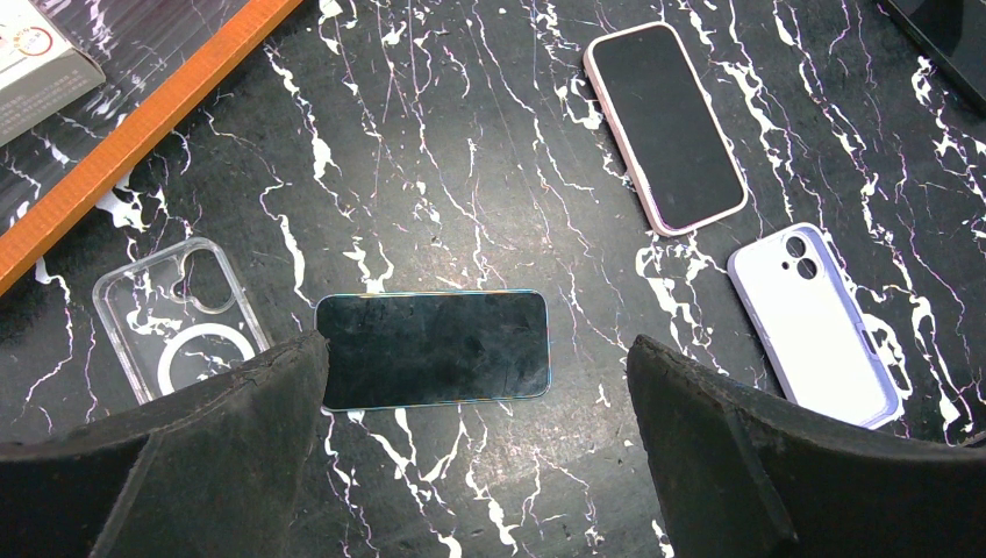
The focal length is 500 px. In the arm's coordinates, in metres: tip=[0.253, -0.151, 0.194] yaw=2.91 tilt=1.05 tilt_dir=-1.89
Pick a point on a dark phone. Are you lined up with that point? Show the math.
Dark phone: pixel (433, 349)
Where the gripper would land if lowered straight down: (438, 356)
Error right in the image ≈ -0.004 m
Error up in the image ≈ 0.004 m
Image right, in the arm's axes = (cos(yaw), sin(yaw)) = (cos(2.91), sin(2.91)) = (-0.973, 0.230)
Image up, in the arm's axes = (-sin(yaw), cos(yaw)) = (-0.230, -0.973)
Move = error right * image right + error up * image up = -0.004 * (-0.973, 0.230) + 0.004 * (-0.230, -0.973) = (0.003, -0.005) m
New position = tip + move = (0.253, -0.151) + (0.003, -0.005) = (0.256, -0.156) m
Length of the move = sqrt(0.003^2 + (-0.005)^2) = 0.006 m
Lined up (within 0.02 m)? 0.006 < 0.02, so yes
